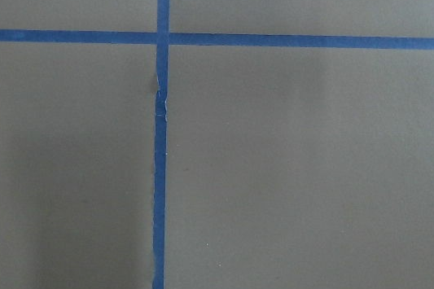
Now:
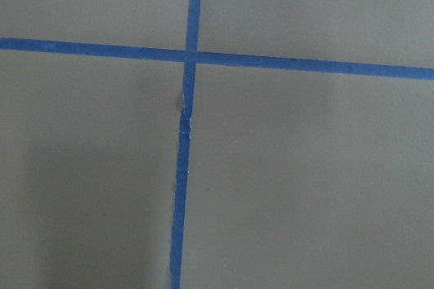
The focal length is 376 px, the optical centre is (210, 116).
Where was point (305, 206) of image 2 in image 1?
[285, 181]
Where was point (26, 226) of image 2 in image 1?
[7, 217]
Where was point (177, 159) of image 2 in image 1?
[154, 142]
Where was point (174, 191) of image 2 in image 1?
[154, 174]
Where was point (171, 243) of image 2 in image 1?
[153, 225]
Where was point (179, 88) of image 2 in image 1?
[153, 70]
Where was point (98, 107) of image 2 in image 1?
[71, 94]
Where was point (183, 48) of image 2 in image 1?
[154, 30]
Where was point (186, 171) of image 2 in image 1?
[165, 153]
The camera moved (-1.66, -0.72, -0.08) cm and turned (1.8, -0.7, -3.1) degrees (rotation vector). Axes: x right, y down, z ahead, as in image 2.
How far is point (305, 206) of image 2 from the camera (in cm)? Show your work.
In image 1: (285, 181)
Lens distortion: small
Without the rotation = (285, 181) rotated by (-1.8, 0.7, 3.1) degrees = (286, 198)
Parallax in x = 286 − 305 = -19 px
Pixels from centre = 286 − 210 = 76 px
Depth = (focal length × move right − pixels from centre × move ahead) / parallax = (376 × (-1.66) − 76 × (-0.08)) / (-19) = (-624.16 − (-6.08)) / (-19) = -618.08 / (-19) = 32.5 cm
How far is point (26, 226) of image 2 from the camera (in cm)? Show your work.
In image 1: (7, 217)
Lens distortion: small
Without the rotation = (7, 217) rotated by (-1.8, 0.7, 3.1) degrees = (6, 218)
Parallax in x = 6 − 26 = -20 px
Pixels from centre = 6 − 210 = -204 px
Depth = (focal length × move right − pixels from centre × move ahead) / parallax = (376 × (-1.66) − (-204) × (-0.08)) / (-20) = (-624.16 − 16.32) / (-20) = -640.48 / (-20) = 32.0 cm
